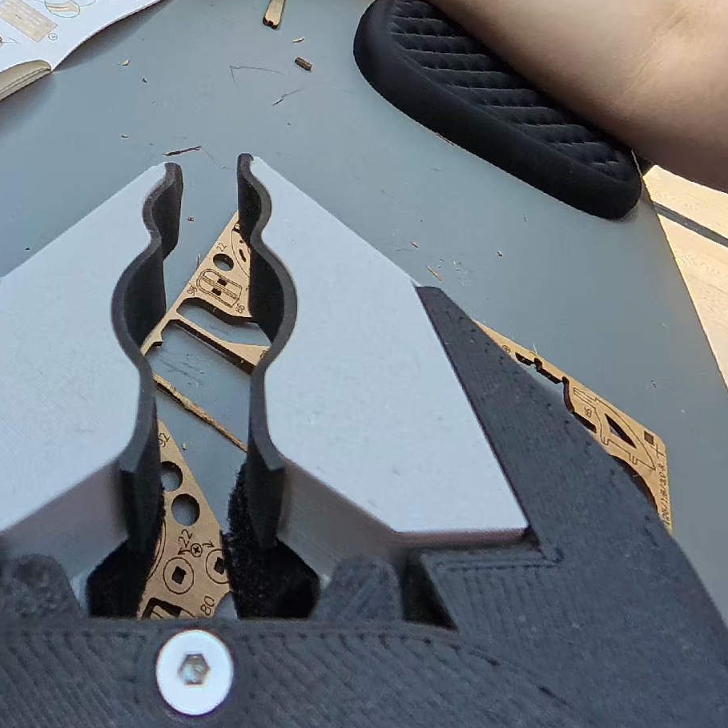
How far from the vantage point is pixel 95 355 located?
0.262ft

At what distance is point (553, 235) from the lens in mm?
348

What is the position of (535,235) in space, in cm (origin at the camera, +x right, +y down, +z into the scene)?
(7.9, -6.8, 33.8)

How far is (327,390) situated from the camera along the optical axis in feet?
0.270

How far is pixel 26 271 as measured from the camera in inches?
3.51

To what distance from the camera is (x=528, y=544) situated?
7.4cm

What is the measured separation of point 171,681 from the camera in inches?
2.20

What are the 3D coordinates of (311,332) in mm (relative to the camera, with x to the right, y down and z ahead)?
(-8, -5, 89)

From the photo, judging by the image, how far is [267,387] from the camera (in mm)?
81

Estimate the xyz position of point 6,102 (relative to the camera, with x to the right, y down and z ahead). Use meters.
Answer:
(-0.128, -0.093, 0.196)

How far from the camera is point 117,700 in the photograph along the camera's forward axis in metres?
0.052

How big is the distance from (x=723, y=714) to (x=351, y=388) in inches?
1.62

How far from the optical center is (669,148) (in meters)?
0.396
